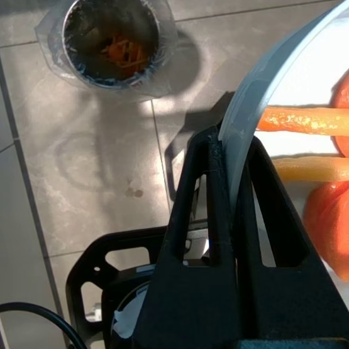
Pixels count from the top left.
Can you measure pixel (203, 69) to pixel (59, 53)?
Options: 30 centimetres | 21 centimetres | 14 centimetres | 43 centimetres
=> 43 centimetres
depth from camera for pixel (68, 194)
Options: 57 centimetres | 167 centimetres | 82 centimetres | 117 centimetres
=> 117 centimetres
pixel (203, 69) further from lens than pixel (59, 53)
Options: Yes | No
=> Yes
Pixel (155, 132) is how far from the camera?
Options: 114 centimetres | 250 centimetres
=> 114 centimetres
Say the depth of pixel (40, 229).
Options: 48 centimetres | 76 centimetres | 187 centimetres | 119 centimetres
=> 119 centimetres
